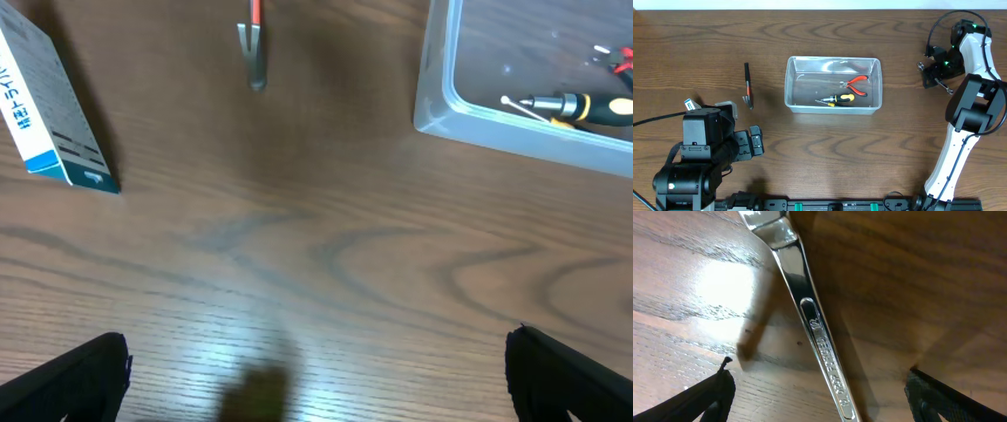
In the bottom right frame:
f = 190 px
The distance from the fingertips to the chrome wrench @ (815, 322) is 3.5 cm.
